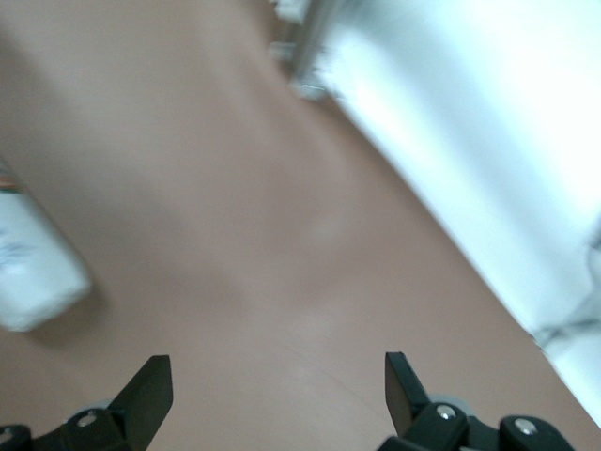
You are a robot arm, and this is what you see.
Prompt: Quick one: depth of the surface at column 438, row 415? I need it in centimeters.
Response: 10.3 centimeters

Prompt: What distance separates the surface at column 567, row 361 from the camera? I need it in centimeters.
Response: 48.5 centimeters

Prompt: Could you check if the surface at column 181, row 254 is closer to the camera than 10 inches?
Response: nope

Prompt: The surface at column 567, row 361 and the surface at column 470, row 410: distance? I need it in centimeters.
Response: 16.8 centimeters

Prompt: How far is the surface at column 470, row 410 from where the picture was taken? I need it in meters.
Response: 0.435 meters

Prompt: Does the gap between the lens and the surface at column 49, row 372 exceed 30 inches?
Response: nope

